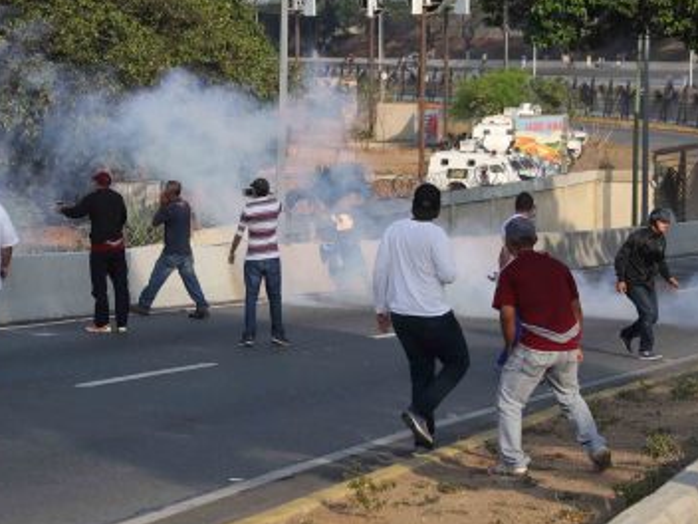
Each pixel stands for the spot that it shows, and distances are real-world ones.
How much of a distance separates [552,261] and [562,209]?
4400 cm

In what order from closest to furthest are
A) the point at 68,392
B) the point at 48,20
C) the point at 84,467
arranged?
the point at 84,467 → the point at 68,392 → the point at 48,20

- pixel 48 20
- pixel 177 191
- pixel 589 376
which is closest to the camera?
pixel 589 376

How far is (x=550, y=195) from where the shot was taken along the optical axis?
5470 centimetres

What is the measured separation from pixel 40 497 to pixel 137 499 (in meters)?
0.57

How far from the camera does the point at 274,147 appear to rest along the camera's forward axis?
44.1 m

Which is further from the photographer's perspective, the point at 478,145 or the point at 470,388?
the point at 478,145

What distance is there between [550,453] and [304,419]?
2.70m

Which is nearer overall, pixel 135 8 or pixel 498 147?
pixel 135 8

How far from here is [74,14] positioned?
39.8 metres

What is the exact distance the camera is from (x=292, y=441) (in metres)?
14.3

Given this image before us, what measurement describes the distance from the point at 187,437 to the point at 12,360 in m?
5.28

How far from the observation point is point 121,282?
2224cm

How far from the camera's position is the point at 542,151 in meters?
74.6

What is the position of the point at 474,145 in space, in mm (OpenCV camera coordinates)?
(4598, -4243, 73221)

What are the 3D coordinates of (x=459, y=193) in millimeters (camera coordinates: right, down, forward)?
(2497, -1556, 45507)

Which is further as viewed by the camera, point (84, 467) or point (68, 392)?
point (68, 392)

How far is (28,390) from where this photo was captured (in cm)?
1655

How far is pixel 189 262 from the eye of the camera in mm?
24238

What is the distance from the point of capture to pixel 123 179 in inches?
1692

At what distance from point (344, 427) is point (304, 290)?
50.5ft

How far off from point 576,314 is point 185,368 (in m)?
7.21

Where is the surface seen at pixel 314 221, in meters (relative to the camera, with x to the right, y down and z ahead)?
(-0.60, -0.70, 34.53)
